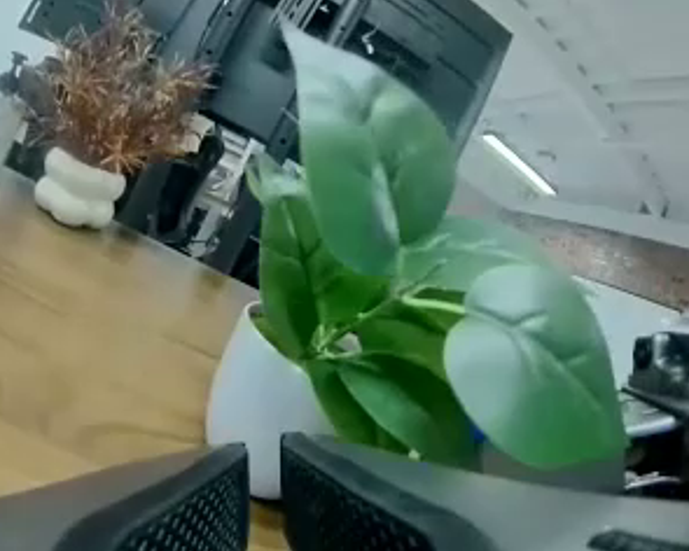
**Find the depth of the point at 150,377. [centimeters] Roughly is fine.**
Roughly 21 centimeters

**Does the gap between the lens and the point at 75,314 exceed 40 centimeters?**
No

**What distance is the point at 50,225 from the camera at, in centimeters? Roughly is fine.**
Roughly 31 centimeters

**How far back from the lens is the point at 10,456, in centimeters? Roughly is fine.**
Roughly 10 centimeters

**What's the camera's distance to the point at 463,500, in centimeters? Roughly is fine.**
Roughly 7 centimeters

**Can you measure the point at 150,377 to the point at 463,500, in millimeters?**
Roughly 209 millimeters

